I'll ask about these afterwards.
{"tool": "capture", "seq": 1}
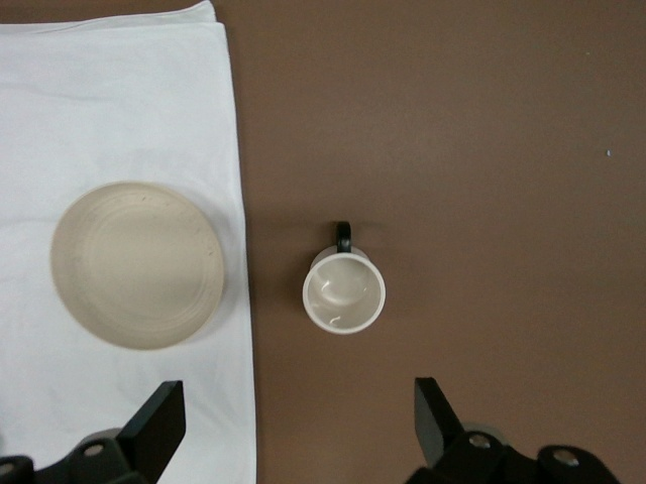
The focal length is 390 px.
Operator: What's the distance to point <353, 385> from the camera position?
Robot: 55.7 cm
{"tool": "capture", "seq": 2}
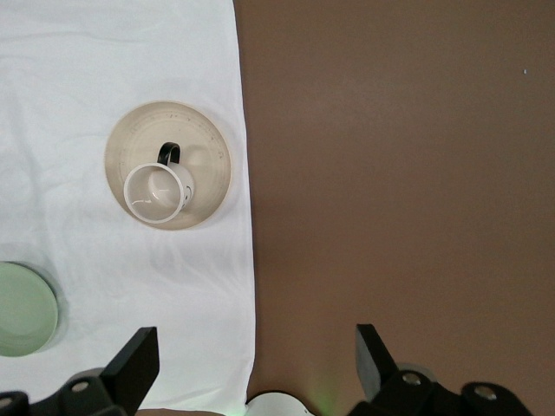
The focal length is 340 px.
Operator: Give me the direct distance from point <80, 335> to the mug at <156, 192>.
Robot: 34.4 cm
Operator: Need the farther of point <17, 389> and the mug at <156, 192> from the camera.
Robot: Point <17, 389>
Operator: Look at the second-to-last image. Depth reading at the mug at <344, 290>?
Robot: 52.9 cm
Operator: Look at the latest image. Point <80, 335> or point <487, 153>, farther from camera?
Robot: Point <80, 335>
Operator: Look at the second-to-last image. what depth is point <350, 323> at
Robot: 48.6 cm
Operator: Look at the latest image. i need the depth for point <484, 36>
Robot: 54.4 cm
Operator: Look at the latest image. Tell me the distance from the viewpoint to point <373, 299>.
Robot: 63.9 cm
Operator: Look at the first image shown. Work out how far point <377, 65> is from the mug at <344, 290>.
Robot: 29.1 cm
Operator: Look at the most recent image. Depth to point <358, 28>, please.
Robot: 55.0 cm
